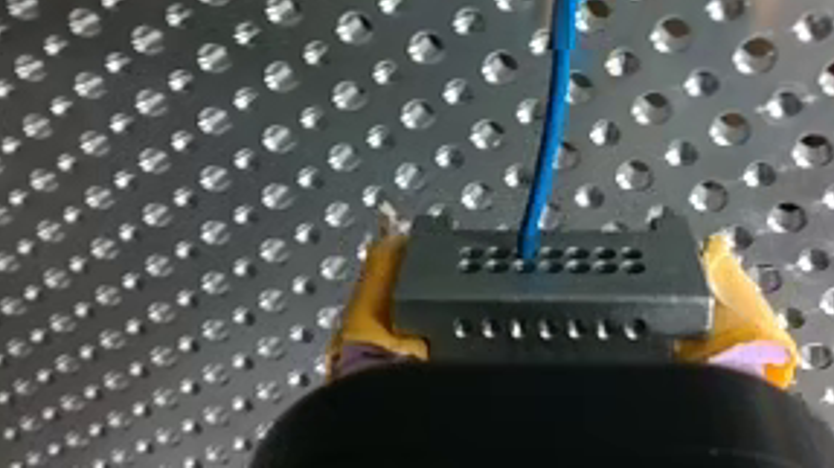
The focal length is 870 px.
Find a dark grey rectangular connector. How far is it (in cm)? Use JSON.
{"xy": [605, 300], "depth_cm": 11.2}
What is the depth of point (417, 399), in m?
0.08
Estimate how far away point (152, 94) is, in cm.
25.6
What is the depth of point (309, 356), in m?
0.29
